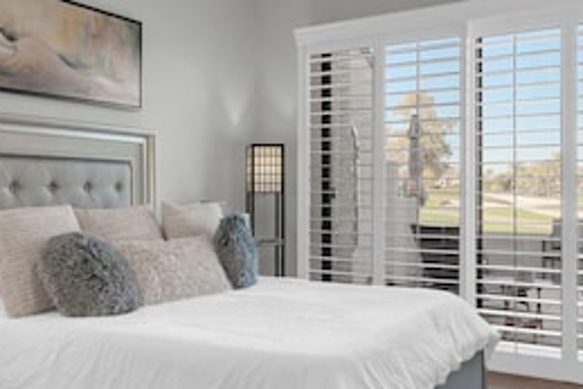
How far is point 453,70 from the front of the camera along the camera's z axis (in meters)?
4.25

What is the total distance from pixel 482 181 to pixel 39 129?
2.66 meters

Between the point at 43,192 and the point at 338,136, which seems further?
the point at 338,136

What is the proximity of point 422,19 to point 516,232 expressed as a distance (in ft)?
4.96

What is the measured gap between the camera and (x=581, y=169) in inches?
152

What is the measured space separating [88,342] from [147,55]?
7.69 feet

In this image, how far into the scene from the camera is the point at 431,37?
435 centimetres

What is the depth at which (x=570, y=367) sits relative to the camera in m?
3.92

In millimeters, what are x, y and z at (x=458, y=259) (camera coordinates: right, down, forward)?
(1062, 420, 4228)

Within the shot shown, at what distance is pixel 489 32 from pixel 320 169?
146cm

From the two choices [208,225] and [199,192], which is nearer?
[208,225]

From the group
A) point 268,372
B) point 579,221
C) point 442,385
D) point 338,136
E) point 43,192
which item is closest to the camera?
point 268,372

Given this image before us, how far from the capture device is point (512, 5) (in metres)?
4.04

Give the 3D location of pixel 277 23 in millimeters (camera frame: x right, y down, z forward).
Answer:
(-112, -1322, 5045)

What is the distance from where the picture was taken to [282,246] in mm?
4911

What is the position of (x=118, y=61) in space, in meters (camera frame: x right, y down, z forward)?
(-1.02, -0.77, 3.78)

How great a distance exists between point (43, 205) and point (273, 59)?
241 cm

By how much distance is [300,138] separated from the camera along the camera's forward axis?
4.80m

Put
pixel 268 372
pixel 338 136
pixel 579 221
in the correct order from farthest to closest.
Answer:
pixel 338 136 → pixel 579 221 → pixel 268 372

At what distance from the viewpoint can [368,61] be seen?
180 inches

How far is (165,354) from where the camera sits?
6.64 ft

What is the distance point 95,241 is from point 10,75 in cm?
114
